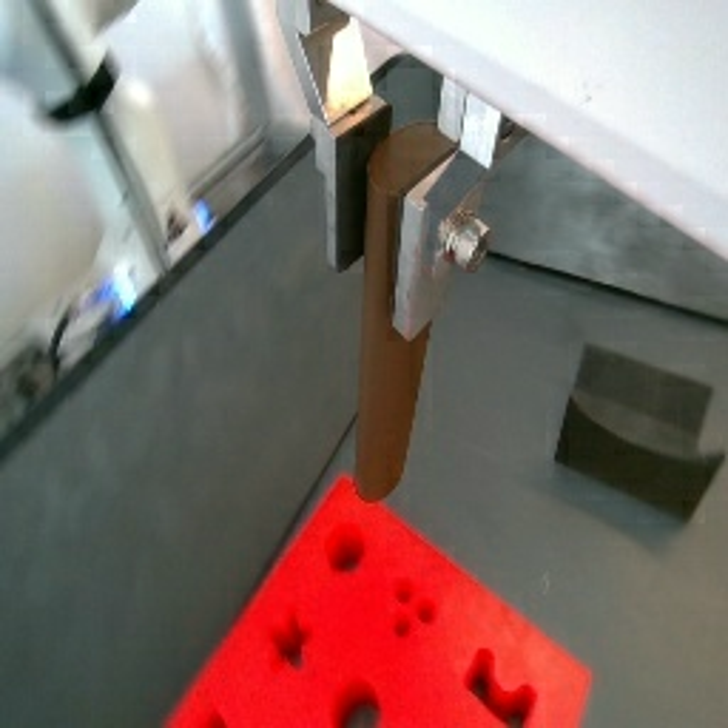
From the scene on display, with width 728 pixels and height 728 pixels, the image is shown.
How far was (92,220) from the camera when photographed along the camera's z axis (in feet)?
2.671

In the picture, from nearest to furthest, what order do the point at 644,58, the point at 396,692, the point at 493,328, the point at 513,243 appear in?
the point at 644,58
the point at 396,692
the point at 493,328
the point at 513,243

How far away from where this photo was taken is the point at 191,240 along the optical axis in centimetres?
62.0

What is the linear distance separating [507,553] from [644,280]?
1.104 feet

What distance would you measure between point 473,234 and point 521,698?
29.5 centimetres

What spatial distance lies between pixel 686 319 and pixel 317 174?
46.7 centimetres

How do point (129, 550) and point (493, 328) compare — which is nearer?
point (129, 550)

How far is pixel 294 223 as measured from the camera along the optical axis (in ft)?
1.689

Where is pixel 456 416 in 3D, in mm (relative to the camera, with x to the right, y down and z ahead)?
(114, 42, 504)

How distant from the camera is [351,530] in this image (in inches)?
15.56

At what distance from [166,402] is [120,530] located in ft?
0.294

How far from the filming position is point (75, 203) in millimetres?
786

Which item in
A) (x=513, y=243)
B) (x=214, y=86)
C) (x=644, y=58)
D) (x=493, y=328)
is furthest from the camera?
(x=214, y=86)

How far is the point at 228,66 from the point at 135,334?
2.397 feet

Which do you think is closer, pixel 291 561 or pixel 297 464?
pixel 291 561

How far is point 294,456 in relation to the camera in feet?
1.528

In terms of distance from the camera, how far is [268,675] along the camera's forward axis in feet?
1.097

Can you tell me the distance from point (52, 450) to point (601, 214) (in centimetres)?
63.8

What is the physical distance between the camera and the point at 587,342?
19.15 inches

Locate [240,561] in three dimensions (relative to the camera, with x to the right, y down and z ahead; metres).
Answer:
(-0.108, 0.137, 0.418)

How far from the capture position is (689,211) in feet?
0.211

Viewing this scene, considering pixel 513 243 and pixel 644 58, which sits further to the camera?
pixel 513 243

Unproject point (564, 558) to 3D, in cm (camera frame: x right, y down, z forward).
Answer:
(19.0, 13.0, 40.1)
